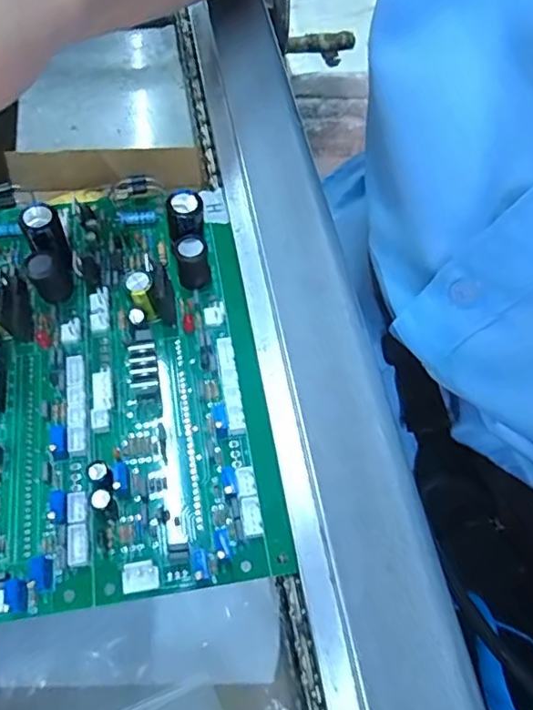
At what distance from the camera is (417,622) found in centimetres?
18.6

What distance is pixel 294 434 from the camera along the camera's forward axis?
0.216 metres

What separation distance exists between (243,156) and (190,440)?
0.149 m

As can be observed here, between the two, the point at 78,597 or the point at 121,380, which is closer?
the point at 78,597

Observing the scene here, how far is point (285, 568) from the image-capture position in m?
0.199

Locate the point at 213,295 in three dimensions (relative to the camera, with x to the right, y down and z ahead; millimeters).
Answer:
(-24, -27, 247)

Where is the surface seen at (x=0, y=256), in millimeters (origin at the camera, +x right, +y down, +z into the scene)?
(-121, -45, 246)

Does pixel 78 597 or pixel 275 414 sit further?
pixel 275 414

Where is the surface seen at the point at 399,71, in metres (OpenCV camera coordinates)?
(0.055, -0.118, 0.229)

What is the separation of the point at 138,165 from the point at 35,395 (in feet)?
0.743

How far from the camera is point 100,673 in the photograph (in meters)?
0.259

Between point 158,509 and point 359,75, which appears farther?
point 359,75

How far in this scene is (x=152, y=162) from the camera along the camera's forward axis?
15.29 inches

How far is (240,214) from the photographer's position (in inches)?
10.31

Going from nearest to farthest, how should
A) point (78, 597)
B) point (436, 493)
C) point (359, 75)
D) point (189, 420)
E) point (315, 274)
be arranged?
1. point (78, 597)
2. point (189, 420)
3. point (315, 274)
4. point (436, 493)
5. point (359, 75)

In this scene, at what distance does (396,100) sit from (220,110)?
105 millimetres

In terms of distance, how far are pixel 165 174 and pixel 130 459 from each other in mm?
252

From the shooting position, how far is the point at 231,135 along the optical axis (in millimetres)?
288

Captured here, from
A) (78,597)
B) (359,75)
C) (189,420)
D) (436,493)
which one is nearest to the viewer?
(78,597)

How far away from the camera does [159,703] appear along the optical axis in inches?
10.02

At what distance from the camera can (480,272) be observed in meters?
0.223

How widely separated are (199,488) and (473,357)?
0.122 m

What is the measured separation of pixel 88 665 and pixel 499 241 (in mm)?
254
